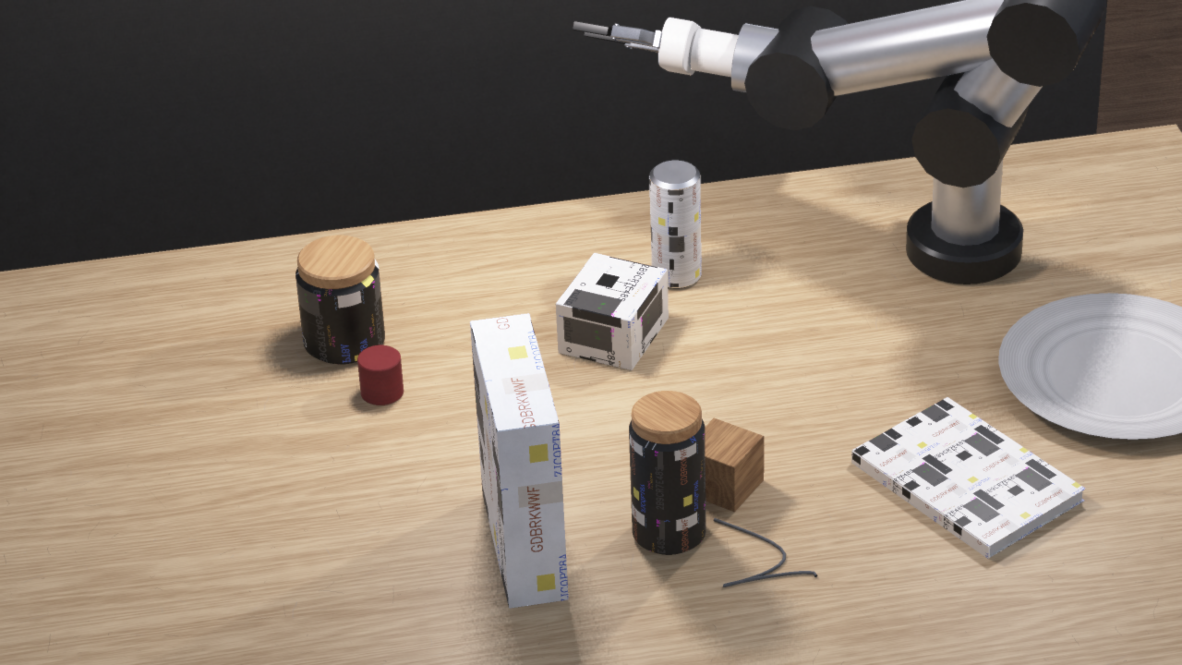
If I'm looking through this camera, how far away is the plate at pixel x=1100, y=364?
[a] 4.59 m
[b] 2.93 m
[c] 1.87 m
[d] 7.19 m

b

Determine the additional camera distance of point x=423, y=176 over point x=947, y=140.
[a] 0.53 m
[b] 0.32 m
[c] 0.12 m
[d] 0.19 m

a

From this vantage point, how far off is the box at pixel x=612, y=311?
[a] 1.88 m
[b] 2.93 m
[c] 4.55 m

b

